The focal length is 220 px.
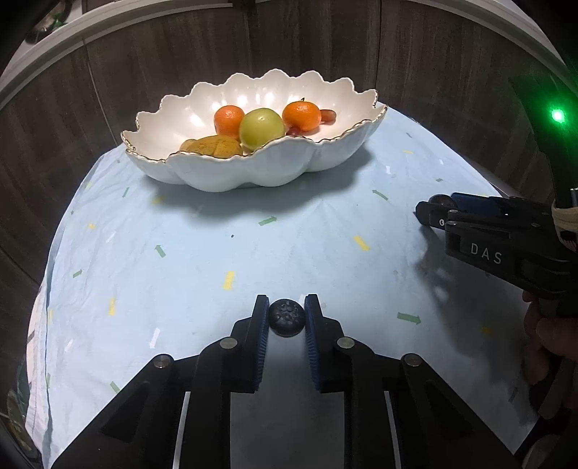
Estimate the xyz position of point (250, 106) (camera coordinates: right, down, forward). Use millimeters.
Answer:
(-53, -212, 287)

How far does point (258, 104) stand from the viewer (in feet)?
0.943

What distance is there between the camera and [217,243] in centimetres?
15.8

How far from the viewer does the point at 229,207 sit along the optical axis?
0.181 m

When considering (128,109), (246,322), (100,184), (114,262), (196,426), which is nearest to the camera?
(196,426)

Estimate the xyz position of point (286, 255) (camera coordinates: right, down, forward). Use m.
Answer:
(0.000, 0.006, 0.149)

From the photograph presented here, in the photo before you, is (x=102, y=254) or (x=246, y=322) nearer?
(x=246, y=322)

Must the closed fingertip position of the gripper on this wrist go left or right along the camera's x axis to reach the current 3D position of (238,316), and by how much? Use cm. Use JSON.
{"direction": "left", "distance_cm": 2.7}

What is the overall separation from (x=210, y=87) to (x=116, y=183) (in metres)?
0.199

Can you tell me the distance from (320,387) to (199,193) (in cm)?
18.6

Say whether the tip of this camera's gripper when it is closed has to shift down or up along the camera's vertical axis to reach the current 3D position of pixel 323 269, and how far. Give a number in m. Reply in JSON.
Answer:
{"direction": "up", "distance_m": 0.019}

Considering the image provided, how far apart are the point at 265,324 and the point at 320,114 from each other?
239mm

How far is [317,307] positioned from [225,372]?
0.184ft

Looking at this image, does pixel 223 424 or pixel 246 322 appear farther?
pixel 246 322

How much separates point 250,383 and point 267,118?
214mm

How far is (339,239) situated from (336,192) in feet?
0.172

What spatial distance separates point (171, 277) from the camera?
141 millimetres

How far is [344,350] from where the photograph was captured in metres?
0.073

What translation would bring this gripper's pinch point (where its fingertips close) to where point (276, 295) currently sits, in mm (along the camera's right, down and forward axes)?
(-5, -5, 1)

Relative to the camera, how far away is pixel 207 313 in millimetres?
125

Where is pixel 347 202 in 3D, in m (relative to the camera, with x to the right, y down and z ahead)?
(0.051, -0.035, 0.177)

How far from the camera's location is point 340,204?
176mm

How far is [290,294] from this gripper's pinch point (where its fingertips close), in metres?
0.006

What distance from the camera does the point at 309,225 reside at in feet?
0.540

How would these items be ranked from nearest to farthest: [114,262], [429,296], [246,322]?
1. [246,322]
2. [429,296]
3. [114,262]

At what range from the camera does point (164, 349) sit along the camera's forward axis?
110mm

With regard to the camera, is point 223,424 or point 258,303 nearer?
point 223,424
